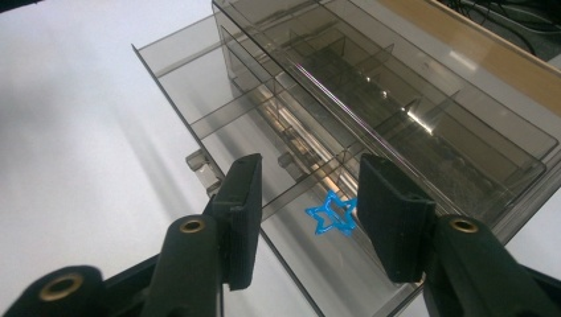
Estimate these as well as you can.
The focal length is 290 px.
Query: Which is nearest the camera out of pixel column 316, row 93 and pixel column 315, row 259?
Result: pixel column 316, row 93
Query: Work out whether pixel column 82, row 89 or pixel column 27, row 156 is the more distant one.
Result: pixel column 82, row 89
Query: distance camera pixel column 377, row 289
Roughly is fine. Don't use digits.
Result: twenty-one centimetres
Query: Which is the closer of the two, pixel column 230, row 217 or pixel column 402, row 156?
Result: pixel column 230, row 217
